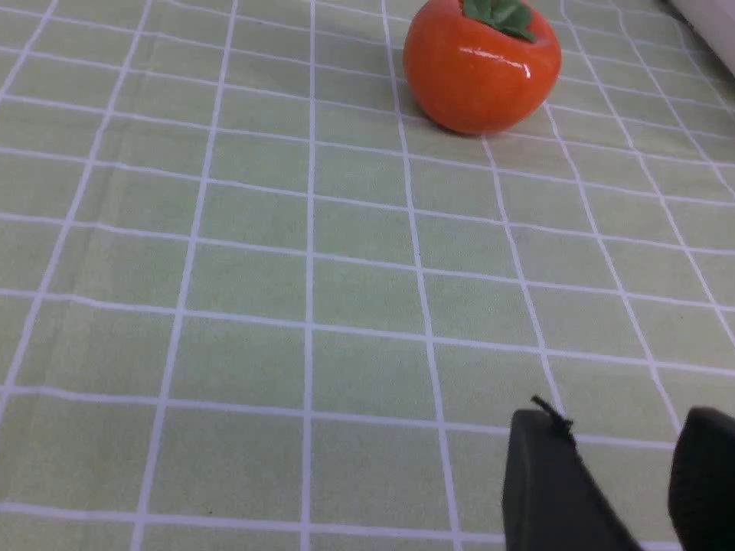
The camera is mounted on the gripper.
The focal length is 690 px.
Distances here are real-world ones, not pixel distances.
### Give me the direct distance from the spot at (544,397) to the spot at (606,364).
3.2 cm

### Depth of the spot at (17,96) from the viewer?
27.5 cm

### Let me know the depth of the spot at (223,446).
19.2 cm

